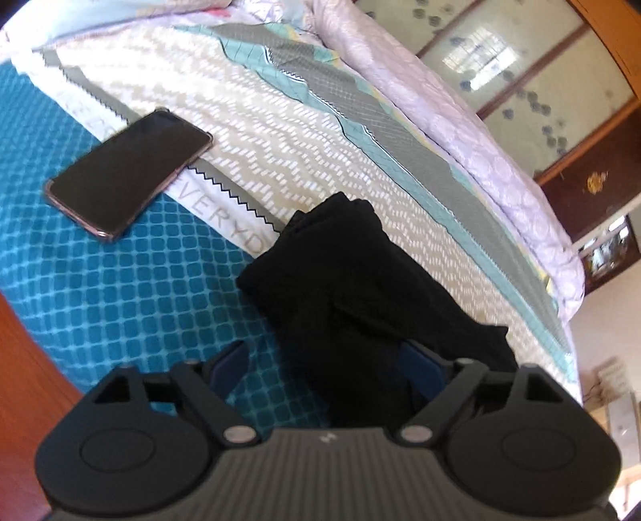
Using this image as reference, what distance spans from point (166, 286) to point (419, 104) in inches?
37.25

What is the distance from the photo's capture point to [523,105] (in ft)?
4.977

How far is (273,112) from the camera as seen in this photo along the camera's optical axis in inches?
13.51

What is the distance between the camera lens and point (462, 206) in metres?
0.616

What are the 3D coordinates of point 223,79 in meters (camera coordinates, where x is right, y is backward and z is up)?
(-0.139, -0.316, 0.260)

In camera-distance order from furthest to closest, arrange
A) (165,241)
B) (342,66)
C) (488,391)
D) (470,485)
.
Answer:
(342,66), (165,241), (488,391), (470,485)

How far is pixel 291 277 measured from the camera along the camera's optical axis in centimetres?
18.9

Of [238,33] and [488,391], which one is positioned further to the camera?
[238,33]

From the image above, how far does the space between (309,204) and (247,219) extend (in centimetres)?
8.3

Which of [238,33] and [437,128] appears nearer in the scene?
[238,33]

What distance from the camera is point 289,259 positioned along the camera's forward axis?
193 mm

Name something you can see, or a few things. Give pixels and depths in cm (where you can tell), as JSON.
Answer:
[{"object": "dark phone", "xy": [128, 172], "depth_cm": 17.5}, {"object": "rolled lilac quilt", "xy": [461, 132], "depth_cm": 87.0}, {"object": "black pants", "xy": [353, 289]}]

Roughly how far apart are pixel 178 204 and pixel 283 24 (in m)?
0.705

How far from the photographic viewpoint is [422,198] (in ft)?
1.612

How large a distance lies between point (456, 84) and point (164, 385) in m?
2.284

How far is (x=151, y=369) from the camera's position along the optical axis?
13.5cm

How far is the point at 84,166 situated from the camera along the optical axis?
0.494ft

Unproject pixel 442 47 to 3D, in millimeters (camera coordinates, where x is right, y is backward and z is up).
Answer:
(789, -1493, 1567)
